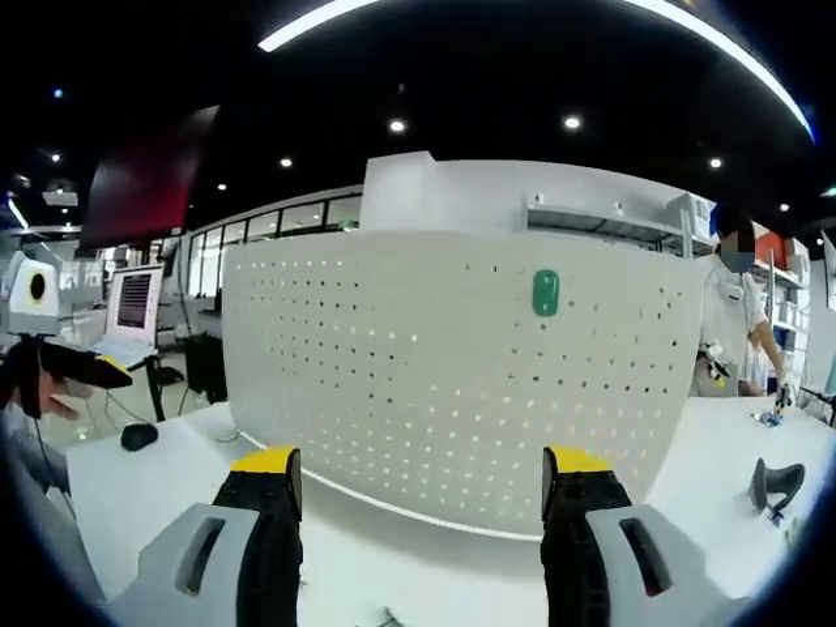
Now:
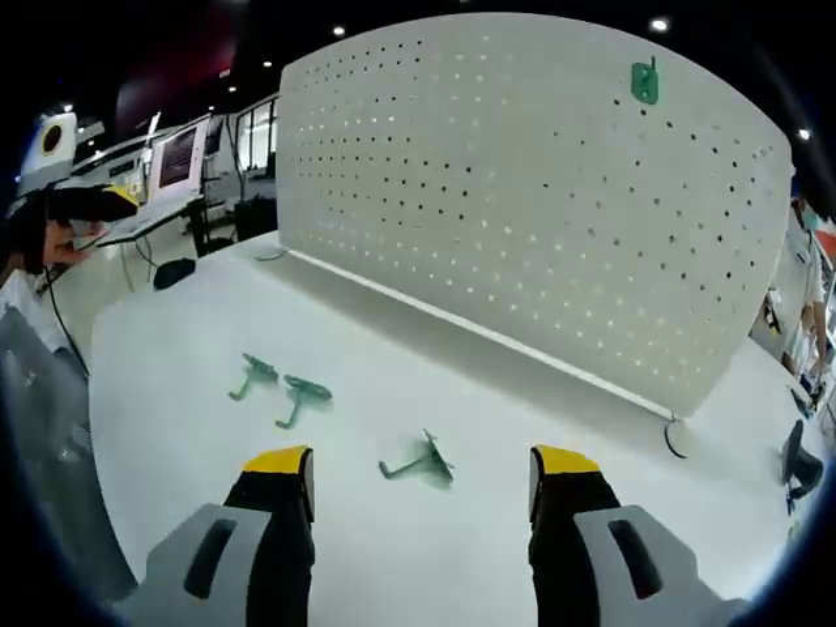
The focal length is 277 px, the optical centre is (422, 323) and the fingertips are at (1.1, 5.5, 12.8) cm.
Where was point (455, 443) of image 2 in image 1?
[407, 608]
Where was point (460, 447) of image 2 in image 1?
[411, 611]
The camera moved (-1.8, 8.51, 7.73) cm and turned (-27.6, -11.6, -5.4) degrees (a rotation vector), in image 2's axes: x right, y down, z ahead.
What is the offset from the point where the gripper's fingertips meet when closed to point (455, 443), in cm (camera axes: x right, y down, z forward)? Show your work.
Match in image 1: (407, 608)
Lens distortion: too large to triangulate
Depth by eye ≈ 19.8 cm
Right of the camera ≈ 2.6 cm
Down from the camera ≈ 9.3 cm
Offset = (right, down, depth) − fingertips = (2.6, 9.3, 19.8) − (1.1, 5.5, 12.8) = (1.5, 3.8, 7.0) cm
Would the fingertips close on that exact spot? no
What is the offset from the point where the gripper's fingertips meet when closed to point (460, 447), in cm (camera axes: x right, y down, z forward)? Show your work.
Match in image 1: (411, 611)
Lens distortion: too large to triangulate
Depth by eye ≈ 19.5 cm
Right of the camera ≈ 2.9 cm
Down from the camera ≈ 9.5 cm
Offset = (right, down, depth) − fingertips = (2.9, 9.5, 19.5) − (1.1, 5.5, 12.8) = (1.8, 4.0, 6.7) cm
Would the fingertips close on that exact spot? no
